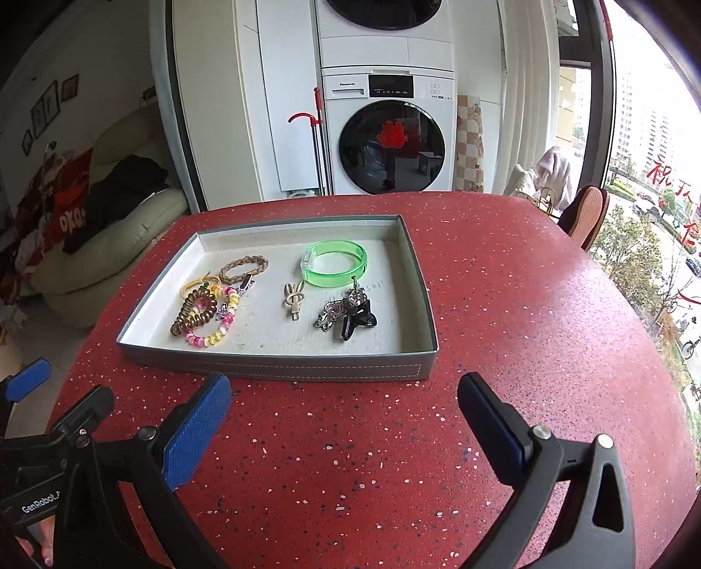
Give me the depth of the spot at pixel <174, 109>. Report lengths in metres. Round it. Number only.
0.69
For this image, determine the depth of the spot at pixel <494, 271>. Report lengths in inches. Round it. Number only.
11
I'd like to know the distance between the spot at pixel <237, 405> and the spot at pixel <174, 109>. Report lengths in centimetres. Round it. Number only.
112
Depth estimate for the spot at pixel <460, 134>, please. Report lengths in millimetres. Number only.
1040
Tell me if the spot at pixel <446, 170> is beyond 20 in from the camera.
Yes.
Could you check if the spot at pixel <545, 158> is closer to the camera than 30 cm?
No.
